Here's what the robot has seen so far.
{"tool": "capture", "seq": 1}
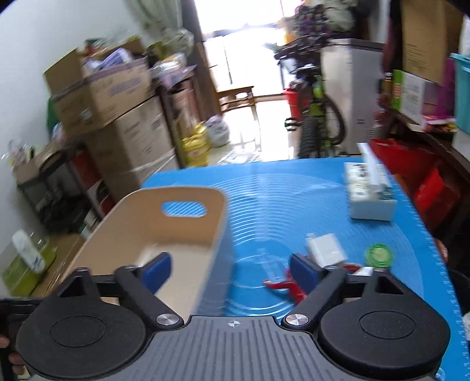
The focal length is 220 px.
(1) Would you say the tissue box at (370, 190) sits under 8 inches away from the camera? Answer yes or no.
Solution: No
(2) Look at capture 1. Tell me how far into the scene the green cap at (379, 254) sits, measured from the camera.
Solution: Around 11.3 inches.
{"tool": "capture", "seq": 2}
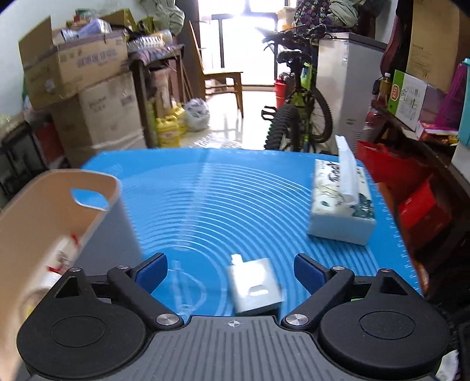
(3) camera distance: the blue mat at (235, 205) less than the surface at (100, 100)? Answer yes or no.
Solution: Yes
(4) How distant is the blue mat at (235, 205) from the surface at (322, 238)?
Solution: Just about 5.6 inches.
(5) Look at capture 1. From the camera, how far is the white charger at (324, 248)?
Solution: Close to 11.7 inches.
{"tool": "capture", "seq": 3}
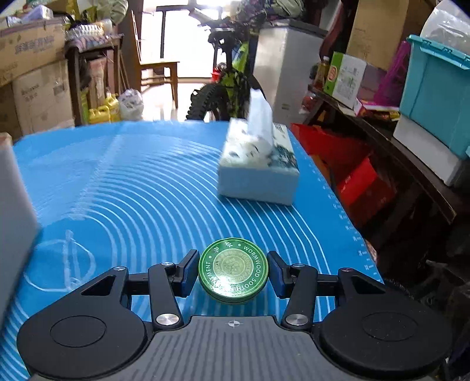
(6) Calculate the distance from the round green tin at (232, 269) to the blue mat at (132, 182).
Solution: Somewhere around 8.1 inches.
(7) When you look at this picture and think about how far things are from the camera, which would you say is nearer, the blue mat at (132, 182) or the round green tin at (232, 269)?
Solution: The closer one is the round green tin.
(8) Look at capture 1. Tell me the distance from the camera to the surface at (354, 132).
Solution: Looks like 50.9 inches.
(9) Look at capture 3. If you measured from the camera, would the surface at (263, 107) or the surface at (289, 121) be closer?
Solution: The nearer one is the surface at (263, 107).
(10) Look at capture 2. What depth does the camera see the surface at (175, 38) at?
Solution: Roughly 53.1 inches from the viewpoint.
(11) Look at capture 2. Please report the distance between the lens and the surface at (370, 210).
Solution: 9.9 inches from the camera.
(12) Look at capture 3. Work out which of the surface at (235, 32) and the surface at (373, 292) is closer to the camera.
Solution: I'd say the surface at (373, 292).
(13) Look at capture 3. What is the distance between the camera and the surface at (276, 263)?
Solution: Its depth is about 4.4 inches.
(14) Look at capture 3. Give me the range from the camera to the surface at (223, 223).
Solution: It's about 9.2 inches away.
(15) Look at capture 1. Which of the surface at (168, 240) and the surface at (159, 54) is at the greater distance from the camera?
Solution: The surface at (159, 54), it's more distant.
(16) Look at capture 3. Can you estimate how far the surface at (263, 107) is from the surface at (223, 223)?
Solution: Roughly 5.6 inches in a straight line.
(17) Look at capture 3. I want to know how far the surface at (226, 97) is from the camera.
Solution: I'd estimate 27.7 inches.
